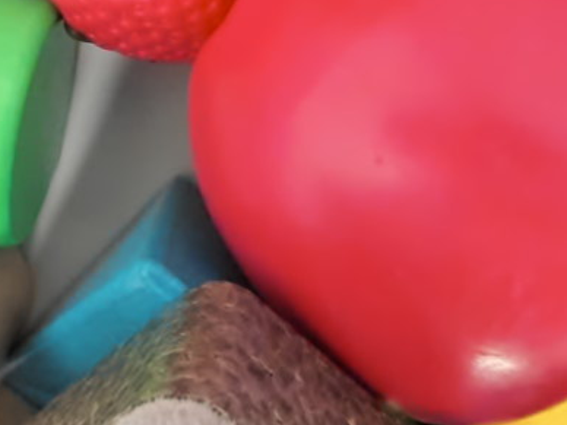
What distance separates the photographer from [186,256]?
0.362 feet

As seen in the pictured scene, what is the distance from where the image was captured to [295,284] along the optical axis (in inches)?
3.86

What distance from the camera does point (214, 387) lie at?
7.7cm

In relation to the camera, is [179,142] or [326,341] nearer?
[326,341]

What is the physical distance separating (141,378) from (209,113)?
0.038 metres

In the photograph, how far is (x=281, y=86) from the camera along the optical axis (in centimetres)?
9.3

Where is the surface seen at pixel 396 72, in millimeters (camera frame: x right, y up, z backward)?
(13, 16, -88)

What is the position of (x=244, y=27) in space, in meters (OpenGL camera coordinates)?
(-0.005, 0.024, -0.097)

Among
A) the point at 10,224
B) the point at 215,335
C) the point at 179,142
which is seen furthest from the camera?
the point at 179,142

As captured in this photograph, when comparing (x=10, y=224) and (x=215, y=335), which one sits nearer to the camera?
(x=215, y=335)

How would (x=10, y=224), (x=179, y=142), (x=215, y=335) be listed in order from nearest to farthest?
(x=215, y=335) → (x=10, y=224) → (x=179, y=142)

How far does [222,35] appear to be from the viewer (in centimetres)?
10.0

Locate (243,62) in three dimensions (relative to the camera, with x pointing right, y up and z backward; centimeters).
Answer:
(-0.5, 1.9, -9.7)

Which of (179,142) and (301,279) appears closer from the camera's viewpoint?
(301,279)

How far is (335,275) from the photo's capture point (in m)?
0.094

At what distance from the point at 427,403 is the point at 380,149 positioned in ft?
0.117

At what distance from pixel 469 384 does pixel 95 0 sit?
0.075 meters

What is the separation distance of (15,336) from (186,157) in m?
0.051

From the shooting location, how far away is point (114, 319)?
4.35 inches

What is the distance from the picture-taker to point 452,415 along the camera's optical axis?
0.329 ft

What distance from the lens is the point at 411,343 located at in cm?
9.4

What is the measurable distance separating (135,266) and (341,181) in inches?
1.25

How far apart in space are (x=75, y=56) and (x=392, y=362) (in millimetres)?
85
